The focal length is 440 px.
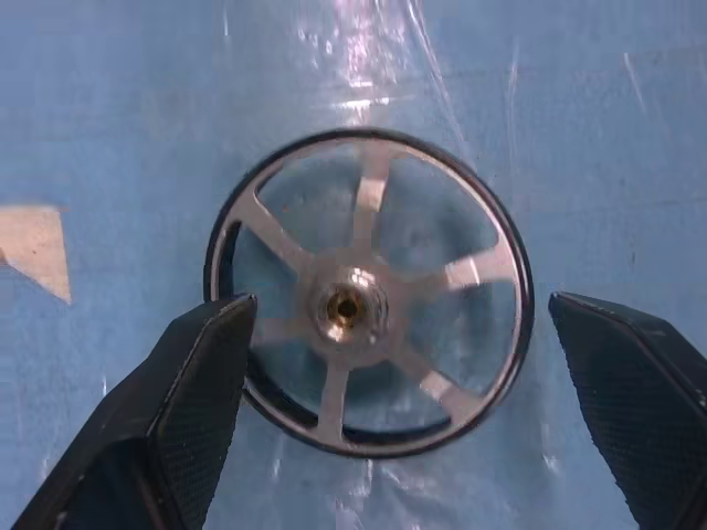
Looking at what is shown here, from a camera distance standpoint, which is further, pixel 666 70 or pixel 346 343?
pixel 666 70

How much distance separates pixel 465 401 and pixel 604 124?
0.092m

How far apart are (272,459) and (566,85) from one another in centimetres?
14.4

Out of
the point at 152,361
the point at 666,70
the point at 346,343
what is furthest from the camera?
the point at 666,70

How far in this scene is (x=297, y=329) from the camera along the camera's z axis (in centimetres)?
10.6

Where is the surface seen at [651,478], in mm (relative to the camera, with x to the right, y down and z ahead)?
(48, 34, 68)

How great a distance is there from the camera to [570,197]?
0.129m

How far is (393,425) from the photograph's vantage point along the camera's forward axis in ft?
0.440

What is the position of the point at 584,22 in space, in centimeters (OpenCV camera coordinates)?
(6.8, -7.2, 12.5)

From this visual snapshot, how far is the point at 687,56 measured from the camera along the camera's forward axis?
0.413 ft

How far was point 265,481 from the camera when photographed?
135 millimetres

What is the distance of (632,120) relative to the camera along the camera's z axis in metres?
0.128

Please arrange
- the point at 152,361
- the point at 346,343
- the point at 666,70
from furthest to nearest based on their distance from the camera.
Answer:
1. the point at 666,70
2. the point at 346,343
3. the point at 152,361

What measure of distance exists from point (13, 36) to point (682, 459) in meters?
0.185

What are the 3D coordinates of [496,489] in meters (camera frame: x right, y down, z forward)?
(0.045, 0.070, 0.136)

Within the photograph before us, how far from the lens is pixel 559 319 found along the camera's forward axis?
10.0cm

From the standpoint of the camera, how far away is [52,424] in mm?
136

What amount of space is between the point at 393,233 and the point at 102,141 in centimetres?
9.1

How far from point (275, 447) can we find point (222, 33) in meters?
0.125

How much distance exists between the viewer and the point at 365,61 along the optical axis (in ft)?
0.417

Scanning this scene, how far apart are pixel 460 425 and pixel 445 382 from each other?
0.012 m

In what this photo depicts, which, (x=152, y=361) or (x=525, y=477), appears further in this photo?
(x=525, y=477)
